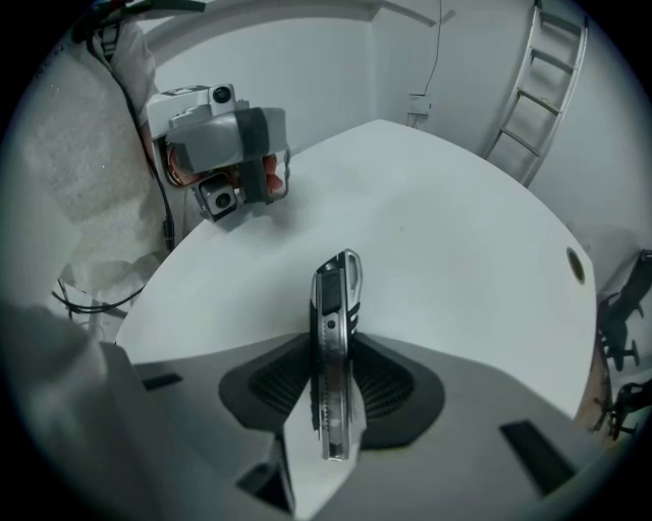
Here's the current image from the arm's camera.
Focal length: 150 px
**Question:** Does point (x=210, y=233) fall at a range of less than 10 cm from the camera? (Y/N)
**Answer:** N

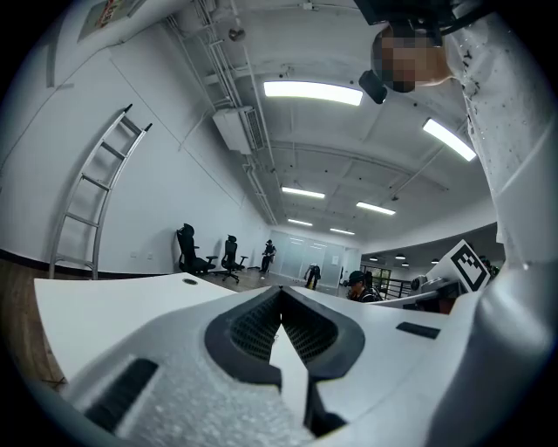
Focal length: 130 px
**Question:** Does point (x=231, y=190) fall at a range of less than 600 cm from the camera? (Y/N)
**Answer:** Y

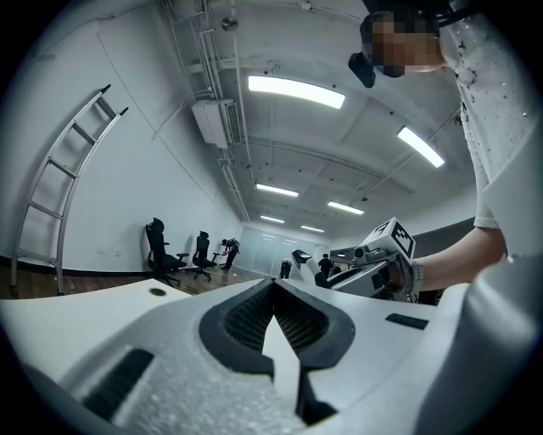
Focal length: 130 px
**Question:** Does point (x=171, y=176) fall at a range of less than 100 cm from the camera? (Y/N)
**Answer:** N

